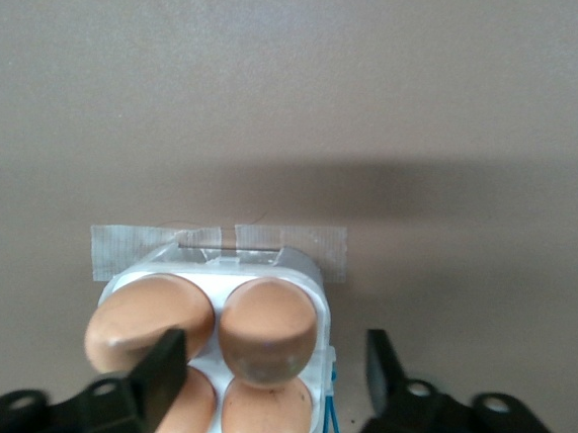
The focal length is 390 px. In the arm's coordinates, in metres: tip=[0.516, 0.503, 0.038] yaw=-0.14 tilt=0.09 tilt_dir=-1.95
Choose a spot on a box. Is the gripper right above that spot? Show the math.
Box: at (221, 346)
Where the gripper would land: (277, 344)
Gap right in the image ~ -0.023 m
Gap up in the image ~ -0.001 m
Image right, in the arm's axes = (cos(yaw), sin(yaw)) = (cos(-0.14), sin(-0.14)) = (0.990, -0.140)
Image up, in the arm's axes = (-sin(yaw), cos(yaw)) = (0.140, 0.990)
Move = gap right * image right + gap up * image up = -0.023 * (0.990, -0.140) + (-0.001) * (0.140, 0.990) = (-0.023, 0.002) m
Target = tip + move = (0.516, 0.503) + (-0.023, 0.002) = (0.493, 0.505) m
Distance to move = sqrt((-0.023)**2 + 0.002**2) = 0.023 m
Lined up (within 0.02 m)? 0.023 >= 0.02, so no
